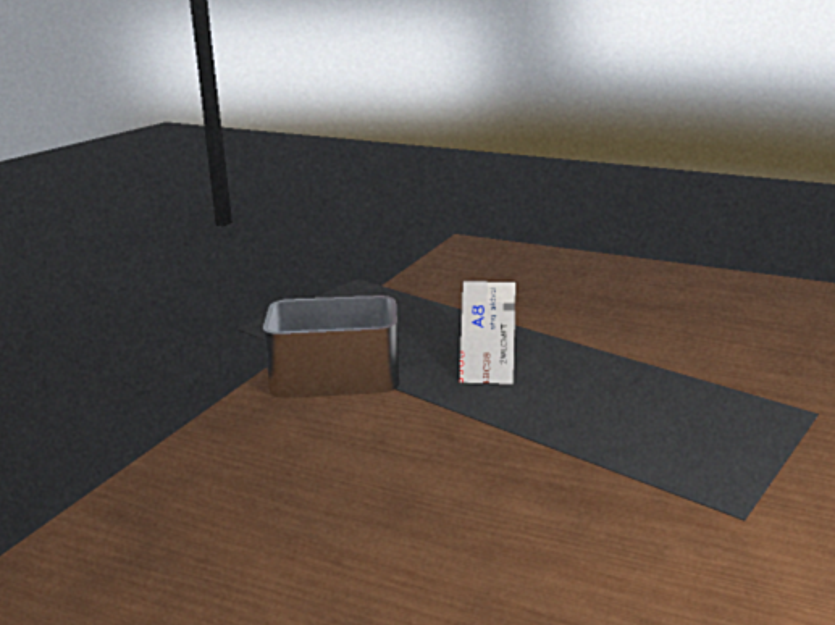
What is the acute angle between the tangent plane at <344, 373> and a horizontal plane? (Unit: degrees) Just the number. 90
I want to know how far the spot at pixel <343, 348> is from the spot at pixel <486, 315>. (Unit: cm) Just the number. 17.2
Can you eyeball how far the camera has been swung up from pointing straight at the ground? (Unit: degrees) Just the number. 67
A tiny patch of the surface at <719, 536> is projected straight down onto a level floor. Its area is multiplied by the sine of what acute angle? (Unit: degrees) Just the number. 90
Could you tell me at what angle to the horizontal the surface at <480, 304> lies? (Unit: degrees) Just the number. 56
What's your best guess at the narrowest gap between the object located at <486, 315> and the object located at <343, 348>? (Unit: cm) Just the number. 6.9
